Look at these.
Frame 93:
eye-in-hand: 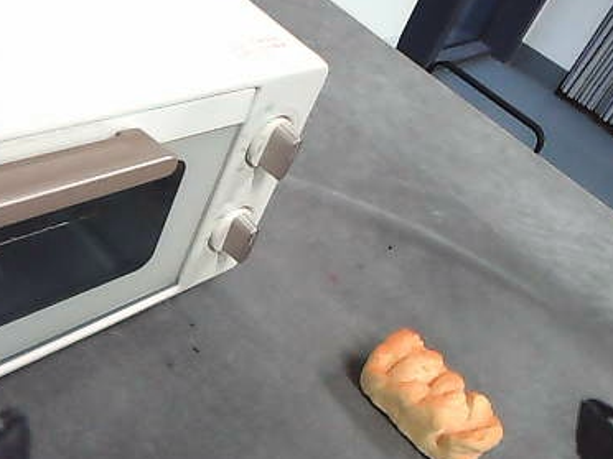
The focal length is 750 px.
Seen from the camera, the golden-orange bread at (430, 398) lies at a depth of 0.514 m.
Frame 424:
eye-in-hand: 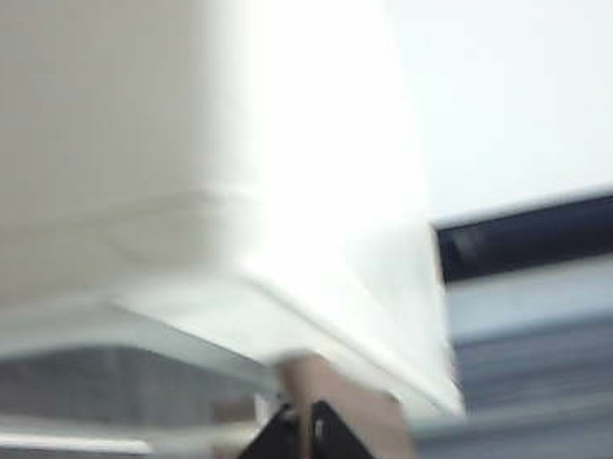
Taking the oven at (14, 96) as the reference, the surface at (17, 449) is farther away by 0.235 m.
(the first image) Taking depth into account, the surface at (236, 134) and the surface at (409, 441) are 0.259 m apart.
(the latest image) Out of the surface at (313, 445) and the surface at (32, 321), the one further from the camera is the surface at (32, 321).
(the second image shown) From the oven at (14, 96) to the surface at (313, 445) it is 0.081 m.
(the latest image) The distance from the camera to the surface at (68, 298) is 0.119 m.
